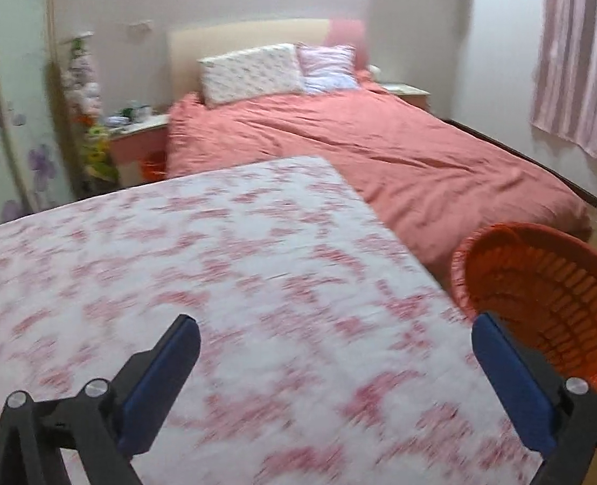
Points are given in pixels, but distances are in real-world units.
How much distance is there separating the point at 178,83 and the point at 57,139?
3.118 feet

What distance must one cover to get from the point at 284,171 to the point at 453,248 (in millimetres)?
499

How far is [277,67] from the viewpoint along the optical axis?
78.17 inches

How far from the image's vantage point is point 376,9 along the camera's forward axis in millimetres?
2122

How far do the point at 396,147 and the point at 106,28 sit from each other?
6.753 feet

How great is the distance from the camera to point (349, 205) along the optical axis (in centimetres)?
42.5

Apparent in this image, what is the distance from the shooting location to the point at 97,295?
1.003ft

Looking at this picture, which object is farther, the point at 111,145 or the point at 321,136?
the point at 111,145

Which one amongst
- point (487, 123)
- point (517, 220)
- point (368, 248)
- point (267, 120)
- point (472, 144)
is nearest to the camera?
point (368, 248)

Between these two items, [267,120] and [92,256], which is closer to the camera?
[92,256]

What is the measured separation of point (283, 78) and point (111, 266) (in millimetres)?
2000

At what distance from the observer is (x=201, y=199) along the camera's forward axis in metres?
0.454

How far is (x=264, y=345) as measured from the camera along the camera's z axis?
0.872 ft

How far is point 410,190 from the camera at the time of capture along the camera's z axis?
98.0cm

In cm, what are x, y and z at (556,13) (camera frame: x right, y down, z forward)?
(182.1, -167.1, 140.4)

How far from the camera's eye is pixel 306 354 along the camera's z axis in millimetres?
256

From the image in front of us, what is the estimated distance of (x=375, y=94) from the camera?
201.8 centimetres

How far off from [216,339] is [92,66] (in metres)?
2.320

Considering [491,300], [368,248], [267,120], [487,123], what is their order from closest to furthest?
[368,248] < [491,300] < [267,120] < [487,123]

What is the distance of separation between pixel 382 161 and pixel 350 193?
819 mm

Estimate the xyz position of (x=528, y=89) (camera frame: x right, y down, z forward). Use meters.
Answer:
(1.812, -1.230, 1.977)

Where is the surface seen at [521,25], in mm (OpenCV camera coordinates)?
(1740, -1754, 1782)
